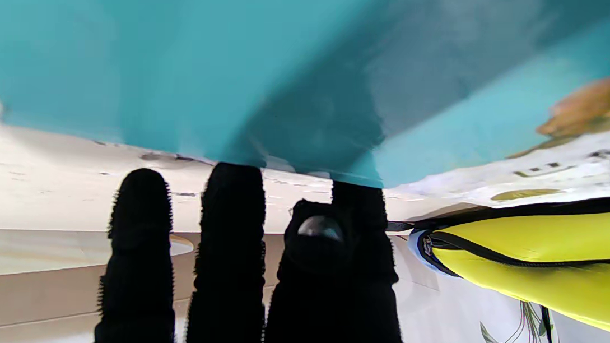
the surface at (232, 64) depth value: 6.0 centimeters.
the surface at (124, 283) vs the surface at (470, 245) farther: The surface at (470, 245).
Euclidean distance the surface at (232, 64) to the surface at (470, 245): 24.7 centimeters.
